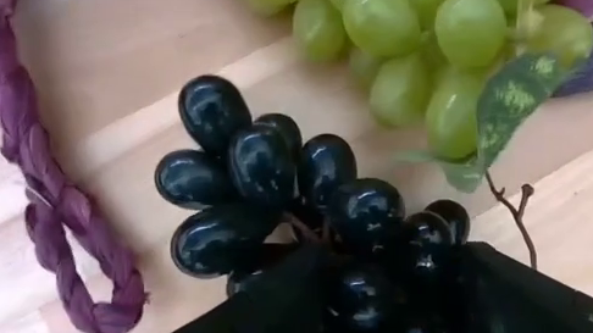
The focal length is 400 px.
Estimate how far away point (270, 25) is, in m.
0.17
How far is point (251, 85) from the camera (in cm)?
16.2
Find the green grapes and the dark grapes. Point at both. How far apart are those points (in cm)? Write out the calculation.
Green grapes: at (410, 27), depth ~ 11.7 cm
Dark grapes: at (288, 181), depth ~ 11.0 cm
Difference in the image plane ~ 5.8 cm
Depth difference = 11.7 - 11.0 = 0.7 cm
Total distance = sqrt(difference in the image plane**2 + depth difference**2) = sqrt(5.8**2 + 0.7**2) = 5.8 cm
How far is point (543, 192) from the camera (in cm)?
17.3
